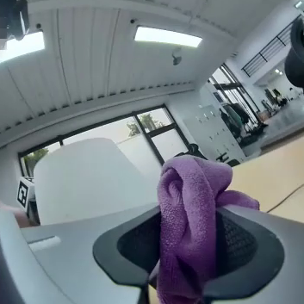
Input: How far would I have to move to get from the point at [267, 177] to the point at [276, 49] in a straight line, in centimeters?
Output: 491
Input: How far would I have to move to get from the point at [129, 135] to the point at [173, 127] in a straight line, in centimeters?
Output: 114
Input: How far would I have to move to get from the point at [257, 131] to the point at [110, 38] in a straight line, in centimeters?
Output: 419
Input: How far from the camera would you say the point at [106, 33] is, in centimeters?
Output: 133
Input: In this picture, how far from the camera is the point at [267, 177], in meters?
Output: 0.47
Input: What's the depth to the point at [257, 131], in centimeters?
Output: 303
